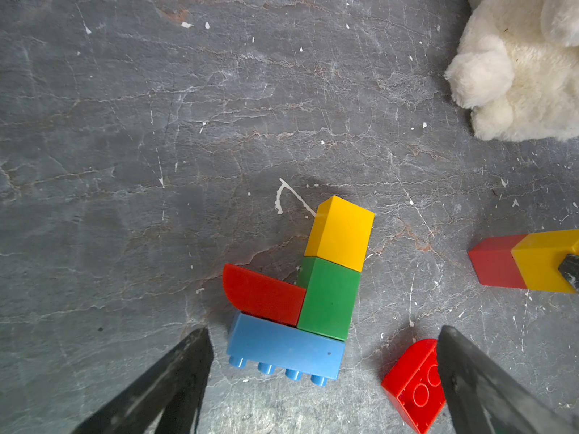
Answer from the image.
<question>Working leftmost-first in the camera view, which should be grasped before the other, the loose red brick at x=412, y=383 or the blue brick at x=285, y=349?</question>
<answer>the blue brick</answer>
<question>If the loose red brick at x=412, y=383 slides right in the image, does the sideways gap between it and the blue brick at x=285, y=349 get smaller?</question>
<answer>no</answer>
